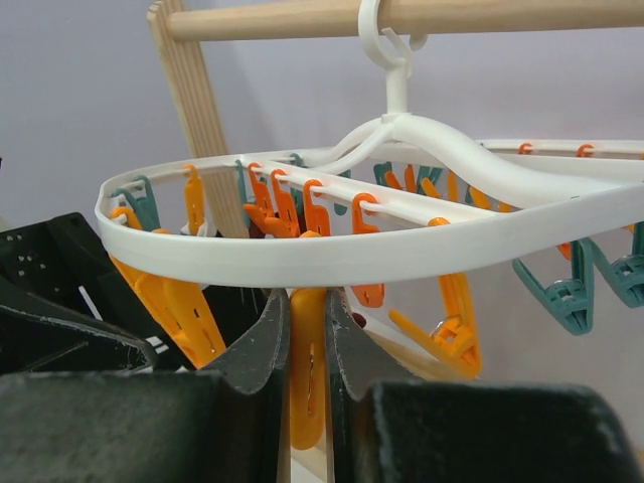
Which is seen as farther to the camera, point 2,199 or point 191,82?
point 2,199

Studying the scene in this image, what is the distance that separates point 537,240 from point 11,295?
25.1 cm

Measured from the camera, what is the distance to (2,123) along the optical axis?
64.2 centimetres

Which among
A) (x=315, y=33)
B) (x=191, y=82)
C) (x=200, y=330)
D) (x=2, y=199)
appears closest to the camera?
(x=200, y=330)

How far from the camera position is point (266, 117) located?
74.0cm

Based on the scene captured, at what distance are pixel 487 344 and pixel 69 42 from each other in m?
0.858

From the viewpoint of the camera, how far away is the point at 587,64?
1.188ft

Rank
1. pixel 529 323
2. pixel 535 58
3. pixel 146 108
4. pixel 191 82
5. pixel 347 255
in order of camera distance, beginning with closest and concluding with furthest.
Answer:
1. pixel 347 255
2. pixel 535 58
3. pixel 191 82
4. pixel 529 323
5. pixel 146 108

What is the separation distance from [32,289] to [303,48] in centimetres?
50.9

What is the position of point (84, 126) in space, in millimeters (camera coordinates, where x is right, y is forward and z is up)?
(-441, 723, 220)

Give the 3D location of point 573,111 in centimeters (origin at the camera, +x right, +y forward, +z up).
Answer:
(25.0, 38.8, 13.3)

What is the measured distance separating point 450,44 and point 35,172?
2.325ft

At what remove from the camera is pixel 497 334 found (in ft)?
1.953

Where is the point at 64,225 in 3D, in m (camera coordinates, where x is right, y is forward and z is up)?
(-0.173, 0.263, 0.013)

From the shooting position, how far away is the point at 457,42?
1.414ft

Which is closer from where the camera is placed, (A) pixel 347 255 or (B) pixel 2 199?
(A) pixel 347 255

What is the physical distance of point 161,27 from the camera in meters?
0.419

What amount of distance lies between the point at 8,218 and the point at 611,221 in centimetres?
85.8

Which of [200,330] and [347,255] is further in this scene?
[200,330]

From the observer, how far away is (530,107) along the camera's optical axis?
0.413 meters

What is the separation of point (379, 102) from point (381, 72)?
38 millimetres

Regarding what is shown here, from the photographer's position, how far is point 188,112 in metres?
0.469

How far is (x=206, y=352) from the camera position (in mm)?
186
